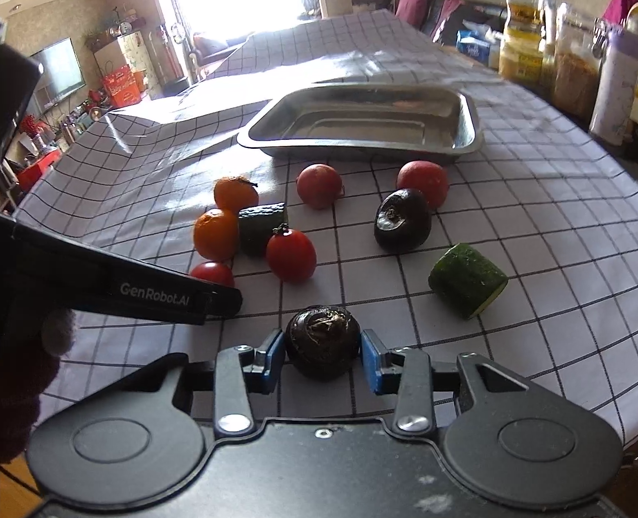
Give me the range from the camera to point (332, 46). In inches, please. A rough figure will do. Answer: 27 inches
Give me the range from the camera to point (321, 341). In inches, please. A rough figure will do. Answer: 5 inches
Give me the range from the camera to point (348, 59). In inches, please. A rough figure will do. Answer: 20 inches
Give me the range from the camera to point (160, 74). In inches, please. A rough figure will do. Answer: 128 inches
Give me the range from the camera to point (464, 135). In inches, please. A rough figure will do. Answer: 10 inches
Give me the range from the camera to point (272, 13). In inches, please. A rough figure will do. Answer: 127 inches
